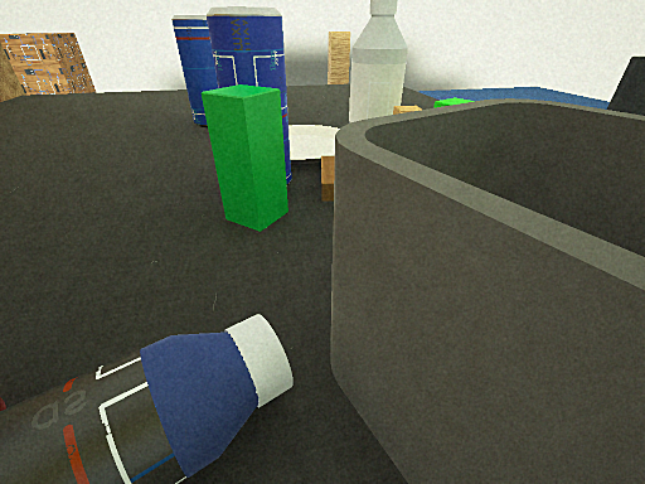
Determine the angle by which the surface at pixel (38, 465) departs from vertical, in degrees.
about 62°
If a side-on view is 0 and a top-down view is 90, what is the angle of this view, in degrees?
about 34°
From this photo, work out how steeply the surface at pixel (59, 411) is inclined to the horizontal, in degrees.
about 0°
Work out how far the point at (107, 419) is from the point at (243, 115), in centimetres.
about 15.8 cm
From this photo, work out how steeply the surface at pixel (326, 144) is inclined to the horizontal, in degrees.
about 1°
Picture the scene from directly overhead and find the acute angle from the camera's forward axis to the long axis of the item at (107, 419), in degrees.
about 55°
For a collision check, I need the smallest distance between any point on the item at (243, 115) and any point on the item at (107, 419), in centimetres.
about 10.6 cm
